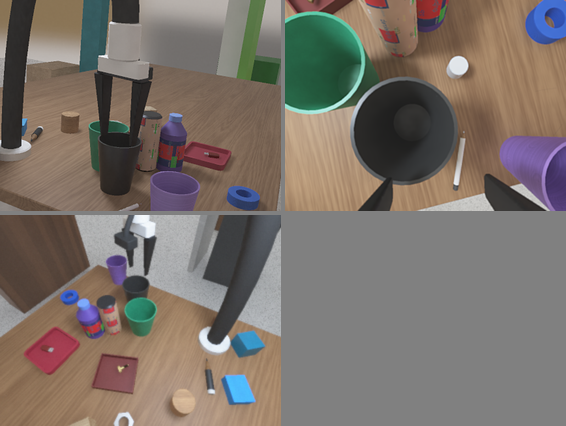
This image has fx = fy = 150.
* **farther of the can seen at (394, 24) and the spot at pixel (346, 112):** the spot at pixel (346, 112)
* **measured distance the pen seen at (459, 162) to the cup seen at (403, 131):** 9.4 cm
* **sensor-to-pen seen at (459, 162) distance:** 21.9 cm
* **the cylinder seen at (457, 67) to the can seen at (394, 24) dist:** 10.1 cm
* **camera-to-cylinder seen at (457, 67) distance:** 20.8 cm
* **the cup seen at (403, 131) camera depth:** 22.3 cm
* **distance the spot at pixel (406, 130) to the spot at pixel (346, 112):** 9.6 cm
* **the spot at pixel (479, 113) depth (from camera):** 23.1 cm
